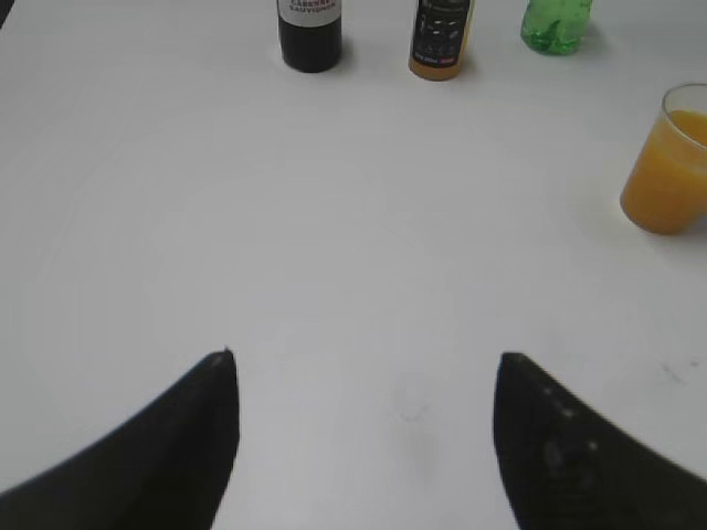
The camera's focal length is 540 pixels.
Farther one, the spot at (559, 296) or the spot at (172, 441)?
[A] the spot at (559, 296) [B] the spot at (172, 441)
[A] the spot at (559, 296)
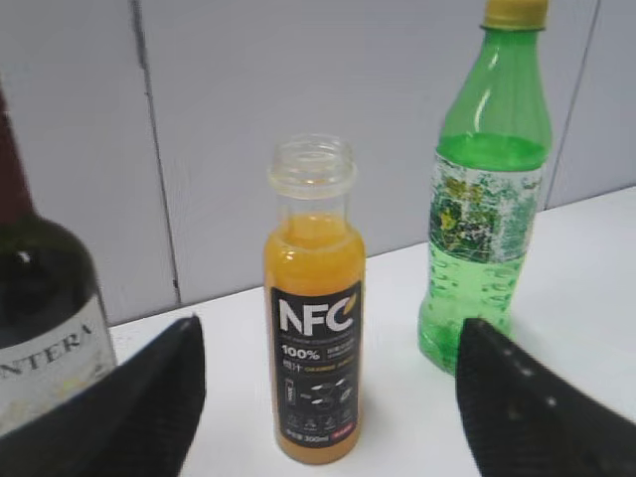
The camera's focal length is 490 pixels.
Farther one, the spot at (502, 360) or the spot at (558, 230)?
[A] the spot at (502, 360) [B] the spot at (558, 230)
[B] the spot at (558, 230)
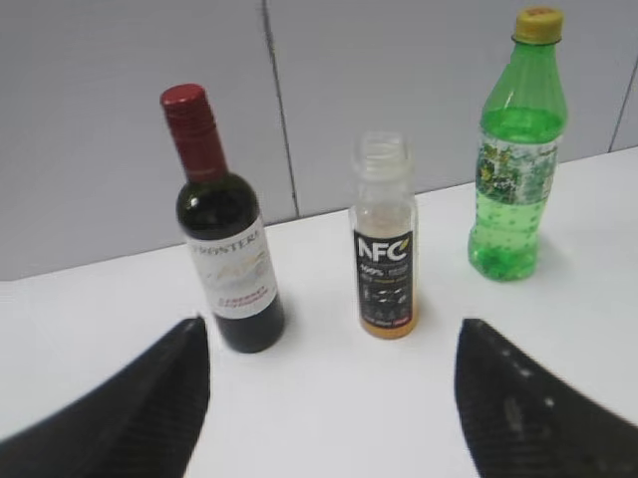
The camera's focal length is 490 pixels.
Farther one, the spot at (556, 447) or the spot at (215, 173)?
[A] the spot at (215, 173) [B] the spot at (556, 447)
[A] the spot at (215, 173)
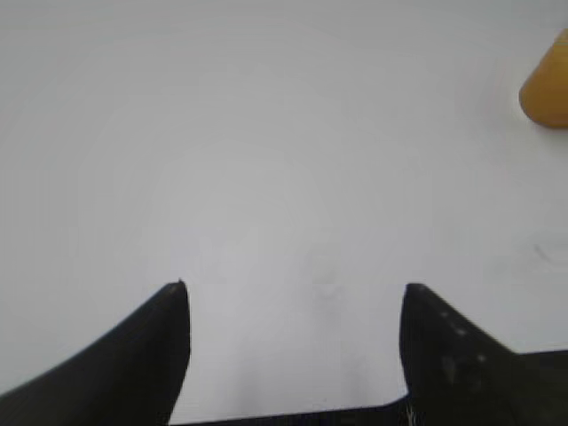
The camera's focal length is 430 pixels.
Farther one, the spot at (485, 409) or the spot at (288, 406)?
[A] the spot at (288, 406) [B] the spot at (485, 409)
[A] the spot at (288, 406)
